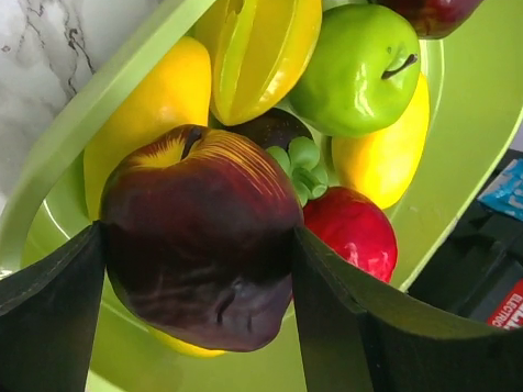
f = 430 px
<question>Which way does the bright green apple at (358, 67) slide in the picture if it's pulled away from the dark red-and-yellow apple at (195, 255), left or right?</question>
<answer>right</answer>
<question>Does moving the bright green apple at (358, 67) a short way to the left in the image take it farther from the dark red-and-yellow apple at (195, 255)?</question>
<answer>no</answer>
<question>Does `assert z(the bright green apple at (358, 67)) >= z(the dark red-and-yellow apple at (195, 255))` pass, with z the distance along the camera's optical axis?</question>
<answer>yes</answer>
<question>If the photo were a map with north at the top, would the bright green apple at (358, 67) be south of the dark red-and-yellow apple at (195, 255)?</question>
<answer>no</answer>
